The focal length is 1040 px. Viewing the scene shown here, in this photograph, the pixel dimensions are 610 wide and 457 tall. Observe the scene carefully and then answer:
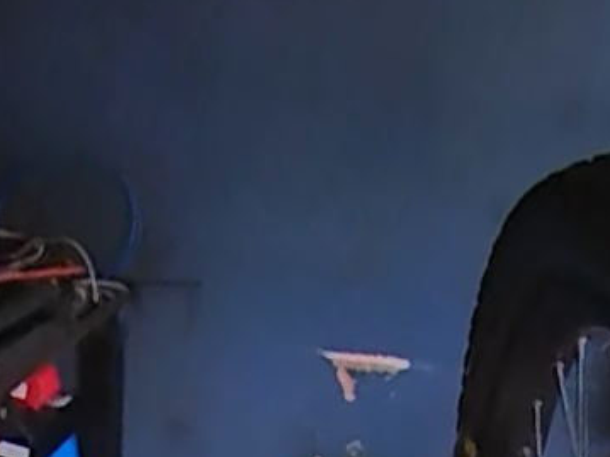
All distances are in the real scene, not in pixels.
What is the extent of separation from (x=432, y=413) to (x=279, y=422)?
0.26m

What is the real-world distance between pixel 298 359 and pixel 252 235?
0.672 feet

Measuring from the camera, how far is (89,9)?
155.9 cm

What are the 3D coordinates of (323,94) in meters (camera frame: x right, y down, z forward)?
(0.025, -0.178, 1.390)

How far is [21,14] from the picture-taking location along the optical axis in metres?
1.59

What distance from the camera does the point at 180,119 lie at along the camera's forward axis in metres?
1.55

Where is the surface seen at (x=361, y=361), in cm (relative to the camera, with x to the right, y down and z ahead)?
(8.3, 19.7, 153.9)

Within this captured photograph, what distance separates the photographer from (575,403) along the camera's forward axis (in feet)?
1.82

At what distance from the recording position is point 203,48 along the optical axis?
1.50 m

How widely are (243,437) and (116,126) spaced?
0.52 m

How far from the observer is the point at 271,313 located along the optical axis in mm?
1581

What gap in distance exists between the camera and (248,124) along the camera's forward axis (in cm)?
148.9

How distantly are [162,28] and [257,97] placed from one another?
7.24 inches

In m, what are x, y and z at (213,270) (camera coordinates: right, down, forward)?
(-0.140, 0.065, 1.609)

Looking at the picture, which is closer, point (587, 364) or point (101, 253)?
point (587, 364)

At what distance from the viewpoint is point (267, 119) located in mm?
1466

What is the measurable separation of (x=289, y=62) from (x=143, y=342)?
52.0cm

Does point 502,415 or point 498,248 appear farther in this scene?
point 502,415

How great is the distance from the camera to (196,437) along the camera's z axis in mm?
1666

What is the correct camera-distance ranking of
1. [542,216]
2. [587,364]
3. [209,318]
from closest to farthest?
[542,216], [587,364], [209,318]

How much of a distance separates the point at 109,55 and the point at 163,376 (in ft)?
1.65

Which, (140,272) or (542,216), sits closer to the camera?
(542,216)

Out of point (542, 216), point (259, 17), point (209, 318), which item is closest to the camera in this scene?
point (542, 216)
